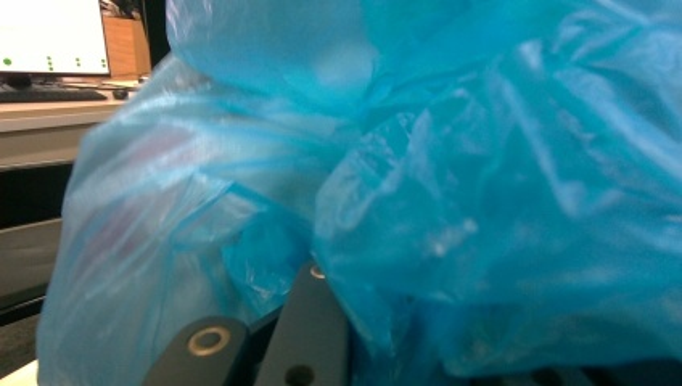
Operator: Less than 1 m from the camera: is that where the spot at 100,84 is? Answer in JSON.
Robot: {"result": false}
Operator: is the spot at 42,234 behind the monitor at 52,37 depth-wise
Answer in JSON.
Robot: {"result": false}
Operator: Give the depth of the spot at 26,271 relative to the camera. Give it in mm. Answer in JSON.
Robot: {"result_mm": 946}
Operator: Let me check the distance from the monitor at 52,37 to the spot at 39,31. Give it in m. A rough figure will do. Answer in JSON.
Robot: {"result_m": 0.05}
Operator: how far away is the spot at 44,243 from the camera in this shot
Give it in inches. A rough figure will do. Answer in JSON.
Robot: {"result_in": 42}
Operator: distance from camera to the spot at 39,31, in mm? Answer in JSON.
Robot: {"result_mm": 1498}
